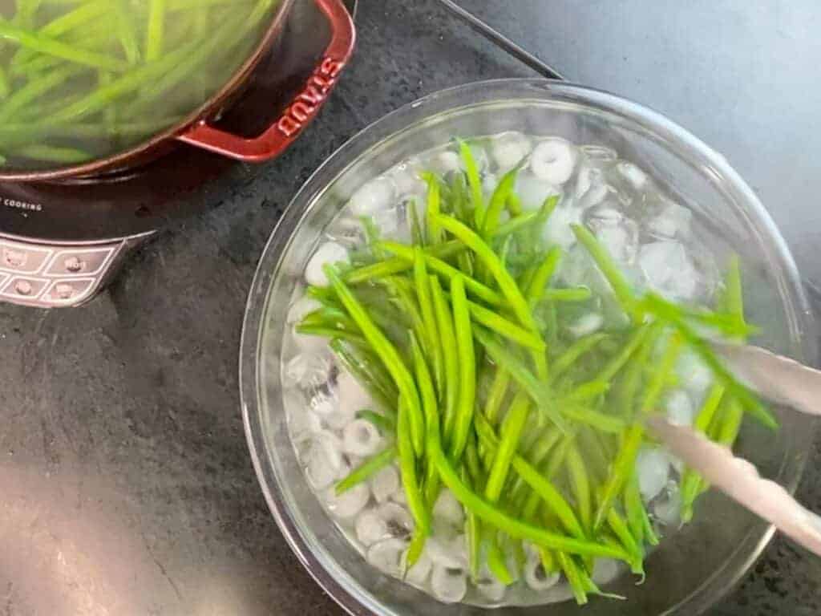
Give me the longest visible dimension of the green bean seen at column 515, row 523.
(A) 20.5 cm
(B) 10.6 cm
B
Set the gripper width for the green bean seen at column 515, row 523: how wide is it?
0.7 cm
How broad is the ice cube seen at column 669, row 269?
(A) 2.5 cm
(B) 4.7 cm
A
